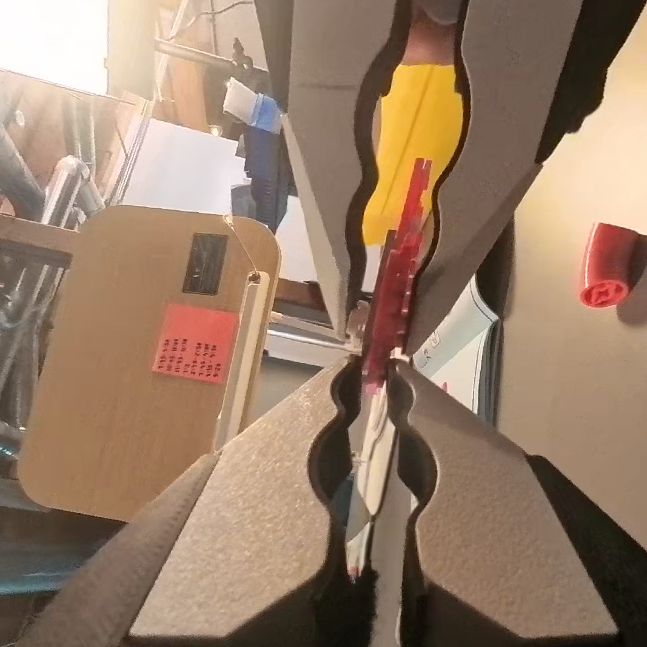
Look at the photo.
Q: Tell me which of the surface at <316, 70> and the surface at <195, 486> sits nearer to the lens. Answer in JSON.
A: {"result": "surface at <195, 486>"}
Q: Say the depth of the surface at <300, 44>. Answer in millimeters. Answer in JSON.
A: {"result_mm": 136}
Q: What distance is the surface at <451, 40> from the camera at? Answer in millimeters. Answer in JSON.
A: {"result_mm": 174}
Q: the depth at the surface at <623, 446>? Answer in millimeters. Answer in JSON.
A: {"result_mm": 143}
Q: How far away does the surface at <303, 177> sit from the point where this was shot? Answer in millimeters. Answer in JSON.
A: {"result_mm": 144}
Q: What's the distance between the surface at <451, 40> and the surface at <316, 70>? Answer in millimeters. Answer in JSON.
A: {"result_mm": 64}
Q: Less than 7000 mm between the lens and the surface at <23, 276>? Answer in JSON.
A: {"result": true}
